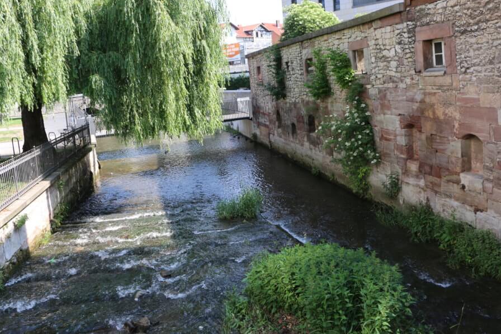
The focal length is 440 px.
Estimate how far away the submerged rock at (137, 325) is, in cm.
661.7
